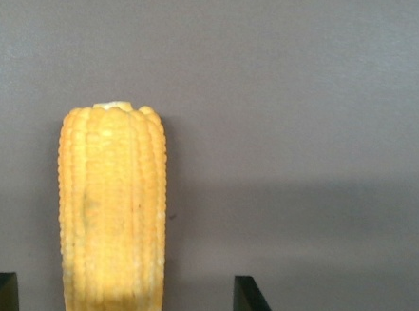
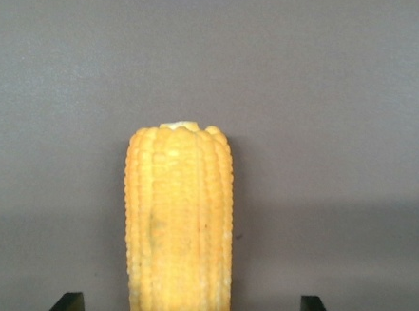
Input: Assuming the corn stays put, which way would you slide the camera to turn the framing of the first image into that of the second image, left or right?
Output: left
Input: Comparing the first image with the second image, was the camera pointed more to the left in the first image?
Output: no
